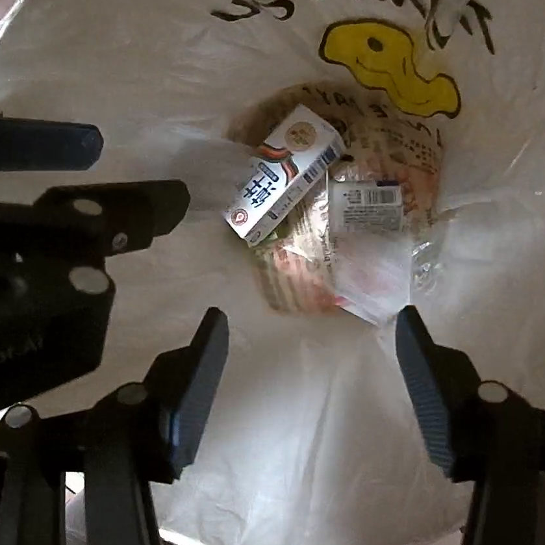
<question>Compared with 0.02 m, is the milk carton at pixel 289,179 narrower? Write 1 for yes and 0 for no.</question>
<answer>0</answer>
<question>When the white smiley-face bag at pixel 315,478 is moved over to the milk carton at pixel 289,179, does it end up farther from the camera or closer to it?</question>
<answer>farther</answer>
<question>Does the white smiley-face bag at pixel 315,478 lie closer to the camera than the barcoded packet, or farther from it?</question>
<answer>closer</answer>
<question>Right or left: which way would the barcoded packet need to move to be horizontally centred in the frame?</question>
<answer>left</answer>
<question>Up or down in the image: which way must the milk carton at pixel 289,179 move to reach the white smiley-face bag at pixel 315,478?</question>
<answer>down</answer>
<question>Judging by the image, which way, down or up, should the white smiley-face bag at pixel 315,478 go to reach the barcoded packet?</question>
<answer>up</answer>
